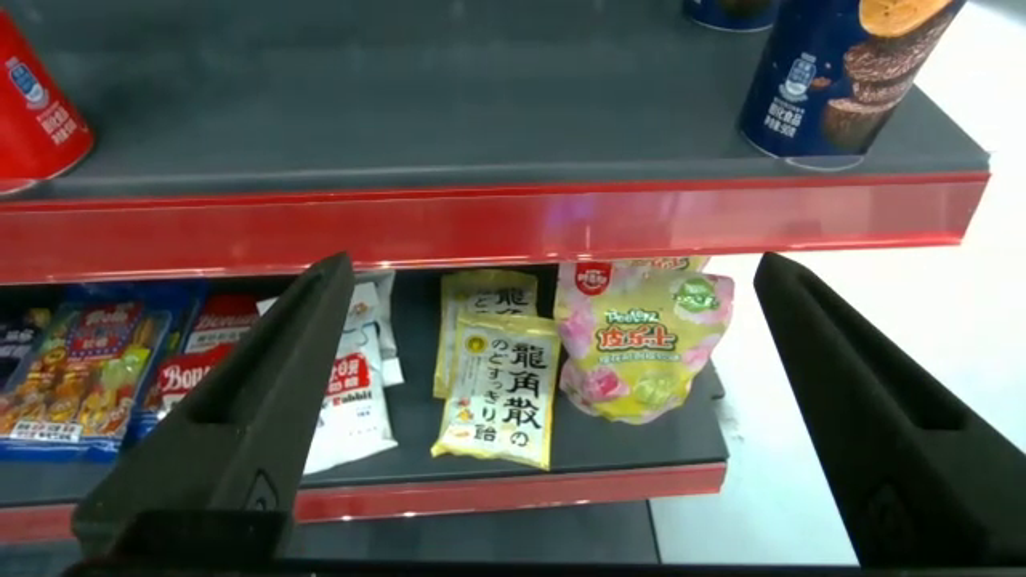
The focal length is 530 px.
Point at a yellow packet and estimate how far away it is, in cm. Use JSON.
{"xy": [497, 417], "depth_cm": 60.1}
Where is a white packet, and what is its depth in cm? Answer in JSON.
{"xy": [355, 430], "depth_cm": 59.4}
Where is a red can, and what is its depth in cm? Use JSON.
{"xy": [44, 130], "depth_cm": 23.3}
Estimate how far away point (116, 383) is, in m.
0.607
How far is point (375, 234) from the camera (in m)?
0.247
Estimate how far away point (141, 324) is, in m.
0.656
